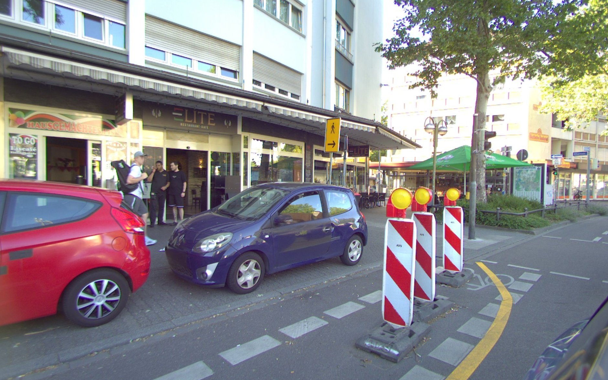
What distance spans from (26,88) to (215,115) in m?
4.62

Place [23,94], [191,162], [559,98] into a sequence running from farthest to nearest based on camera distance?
[559,98] → [191,162] → [23,94]

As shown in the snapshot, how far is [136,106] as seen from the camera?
8.69 meters

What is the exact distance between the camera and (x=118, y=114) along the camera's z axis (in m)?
8.32

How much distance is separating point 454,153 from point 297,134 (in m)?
7.73

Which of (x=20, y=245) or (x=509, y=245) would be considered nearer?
(x=20, y=245)

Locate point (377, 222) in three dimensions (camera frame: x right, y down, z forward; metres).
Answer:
(2.64, 1.12, 11.52)

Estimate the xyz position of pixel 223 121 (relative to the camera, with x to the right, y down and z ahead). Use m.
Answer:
(-2.65, -2.16, 10.45)

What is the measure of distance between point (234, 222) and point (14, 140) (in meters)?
6.25

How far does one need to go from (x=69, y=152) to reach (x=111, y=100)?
6057 millimetres

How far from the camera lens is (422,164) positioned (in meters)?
16.1

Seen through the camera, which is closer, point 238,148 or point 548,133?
point 238,148

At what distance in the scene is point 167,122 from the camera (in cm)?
923

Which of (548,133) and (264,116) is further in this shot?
(548,133)

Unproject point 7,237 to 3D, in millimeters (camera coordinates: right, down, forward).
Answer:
(-2621, 407, 2810)

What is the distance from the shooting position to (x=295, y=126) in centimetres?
1312

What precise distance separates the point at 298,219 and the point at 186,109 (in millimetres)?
5860

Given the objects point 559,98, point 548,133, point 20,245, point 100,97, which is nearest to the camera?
point 20,245

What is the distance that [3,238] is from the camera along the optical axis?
9.20 feet

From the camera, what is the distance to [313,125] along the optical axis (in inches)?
503

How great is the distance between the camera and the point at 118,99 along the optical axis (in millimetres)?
7920

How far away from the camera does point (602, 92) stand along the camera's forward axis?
21.6m

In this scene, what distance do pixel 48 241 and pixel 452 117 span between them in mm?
35028
